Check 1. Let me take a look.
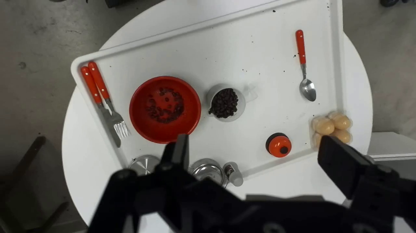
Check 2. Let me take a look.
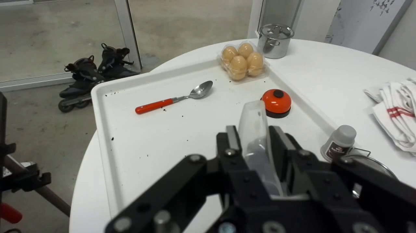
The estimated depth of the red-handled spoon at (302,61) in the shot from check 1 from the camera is 626 millimeters.
